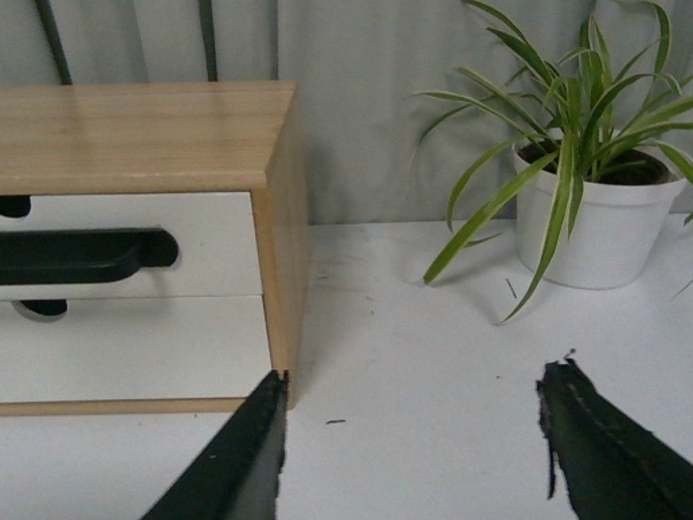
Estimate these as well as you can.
proximity winner point (613, 362) vs point (370, 241): Point (613, 362).
proximity winner point (384, 81) vs point (96, 442): Point (96, 442).
proximity winner point (85, 461) vs point (124, 172): Point (124, 172).
estimated 3D distance, point (124, 172) to point (613, 362): 43 cm.
